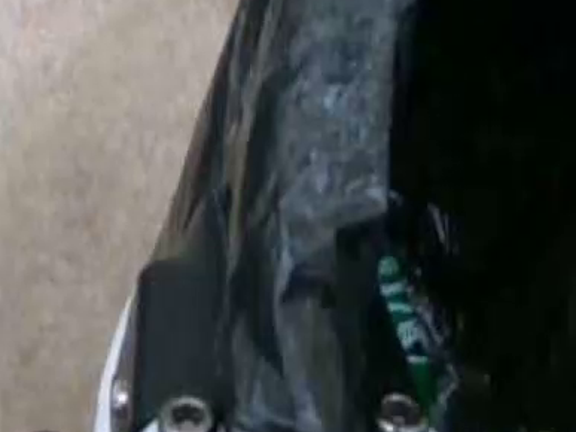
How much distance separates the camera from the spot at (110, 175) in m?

0.478

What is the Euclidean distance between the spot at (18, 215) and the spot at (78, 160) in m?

0.051

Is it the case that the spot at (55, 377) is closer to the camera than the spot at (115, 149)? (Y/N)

Y

